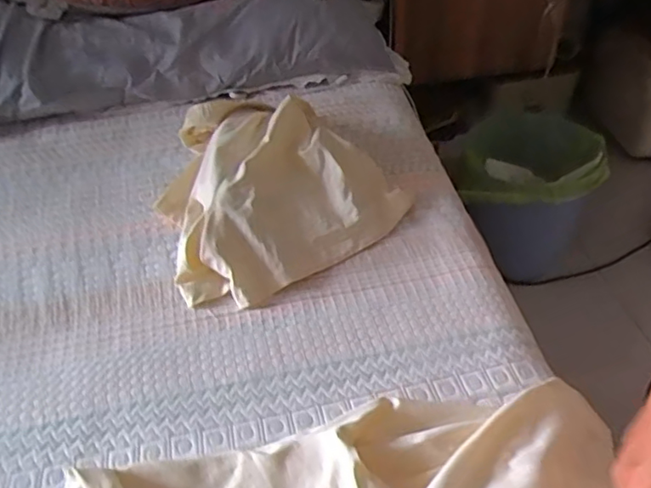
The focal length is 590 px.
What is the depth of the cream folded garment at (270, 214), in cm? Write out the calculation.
Endpoints: (156, 202), (413, 201)
Actual span ~ 28.6 cm
Apparent span = sqrt((413 - 156)**2 + (202 - 201)**2) = 257 px
Distance from the camera = focal length * actual span / apparent span = 590 * 28.6 / 257 = 65.7 cm
